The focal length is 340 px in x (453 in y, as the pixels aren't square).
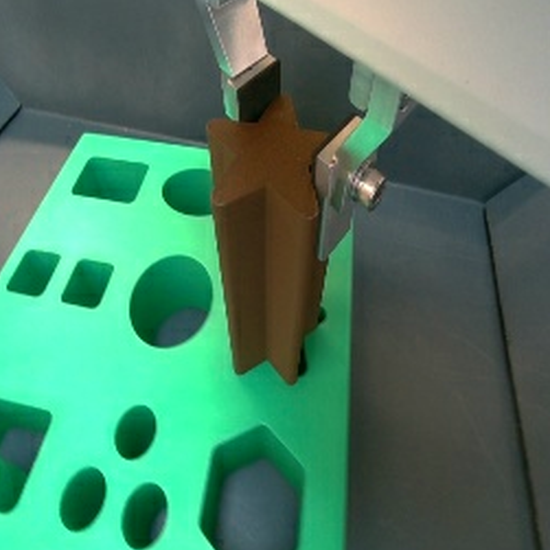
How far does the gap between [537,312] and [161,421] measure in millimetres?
261

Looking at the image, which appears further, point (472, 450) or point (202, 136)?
point (202, 136)

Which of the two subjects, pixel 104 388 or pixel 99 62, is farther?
pixel 99 62

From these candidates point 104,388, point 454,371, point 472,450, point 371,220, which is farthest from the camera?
point 371,220

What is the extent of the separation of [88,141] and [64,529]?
0.734 ft

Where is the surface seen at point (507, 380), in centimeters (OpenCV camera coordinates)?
(16.8, 5.7, 24.8)

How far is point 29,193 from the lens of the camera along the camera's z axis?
0.324 metres

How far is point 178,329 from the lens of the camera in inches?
10.11

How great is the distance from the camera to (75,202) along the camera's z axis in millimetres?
251

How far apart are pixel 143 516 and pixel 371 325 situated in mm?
181

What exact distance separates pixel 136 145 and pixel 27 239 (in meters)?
0.098

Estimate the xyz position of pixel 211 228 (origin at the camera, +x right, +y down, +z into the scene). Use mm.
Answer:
(-45, -24, 242)

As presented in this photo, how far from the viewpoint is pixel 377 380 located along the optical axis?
0.245m

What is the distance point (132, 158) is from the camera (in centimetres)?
27.4

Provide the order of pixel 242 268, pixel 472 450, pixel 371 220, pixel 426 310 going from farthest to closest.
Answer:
pixel 371 220, pixel 426 310, pixel 472 450, pixel 242 268

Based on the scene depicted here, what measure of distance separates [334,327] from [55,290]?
0.178 metres

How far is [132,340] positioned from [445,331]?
22.5 cm

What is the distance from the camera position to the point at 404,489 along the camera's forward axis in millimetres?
213

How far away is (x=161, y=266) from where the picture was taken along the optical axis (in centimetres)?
23.2

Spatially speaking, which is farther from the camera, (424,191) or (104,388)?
(424,191)

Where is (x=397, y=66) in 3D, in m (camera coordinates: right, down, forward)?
(0.027, -0.034, 0.075)

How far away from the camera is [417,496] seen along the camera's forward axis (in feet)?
0.694

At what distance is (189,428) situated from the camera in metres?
0.179
